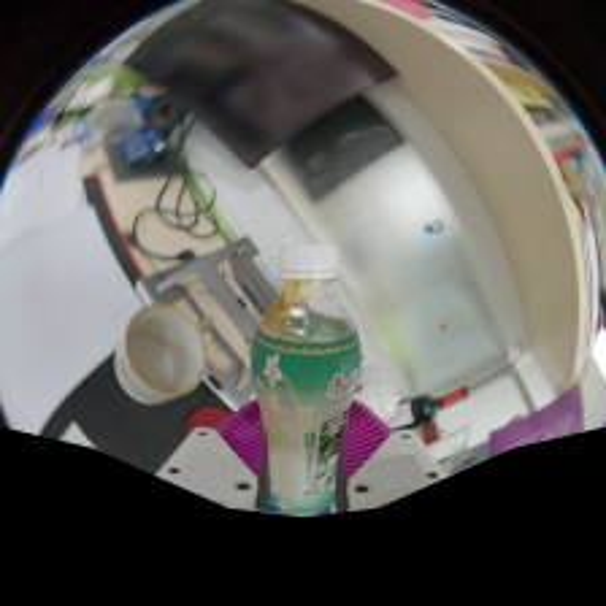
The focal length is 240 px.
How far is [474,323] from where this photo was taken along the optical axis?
40.6cm

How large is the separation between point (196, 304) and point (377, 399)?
1.154ft

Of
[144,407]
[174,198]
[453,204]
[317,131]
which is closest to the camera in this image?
[144,407]

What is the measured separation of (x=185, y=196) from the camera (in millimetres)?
417

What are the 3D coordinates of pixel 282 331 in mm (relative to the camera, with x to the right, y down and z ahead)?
(-9, 12, 100)

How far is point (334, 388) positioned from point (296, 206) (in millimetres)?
404

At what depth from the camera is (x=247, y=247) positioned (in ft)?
1.273

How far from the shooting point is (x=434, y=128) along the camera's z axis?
273 millimetres

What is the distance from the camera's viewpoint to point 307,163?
0.391 m

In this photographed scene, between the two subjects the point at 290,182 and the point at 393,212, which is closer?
the point at 393,212

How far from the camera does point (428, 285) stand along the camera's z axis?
41.5 centimetres

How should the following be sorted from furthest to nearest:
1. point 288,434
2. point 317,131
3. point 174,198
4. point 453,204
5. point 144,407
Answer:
point 174,198 → point 317,131 → point 453,204 → point 144,407 → point 288,434

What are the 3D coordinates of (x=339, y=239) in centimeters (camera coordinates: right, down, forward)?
(6.8, -11.9, 43.6)

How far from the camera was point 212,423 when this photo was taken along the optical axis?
0.255 metres

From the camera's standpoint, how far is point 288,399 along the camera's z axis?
99mm

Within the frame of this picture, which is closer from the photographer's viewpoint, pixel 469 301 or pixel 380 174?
pixel 380 174

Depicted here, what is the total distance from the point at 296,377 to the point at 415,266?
0.394m

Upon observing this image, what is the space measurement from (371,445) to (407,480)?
31mm

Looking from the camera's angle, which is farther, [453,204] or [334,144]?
[334,144]

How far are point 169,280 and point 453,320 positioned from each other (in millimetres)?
521

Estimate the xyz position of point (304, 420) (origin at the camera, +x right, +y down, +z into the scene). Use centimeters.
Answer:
(0.0, 5.6, 10.2)

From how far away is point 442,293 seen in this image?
0.411 metres

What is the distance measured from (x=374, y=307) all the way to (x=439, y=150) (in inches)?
13.29
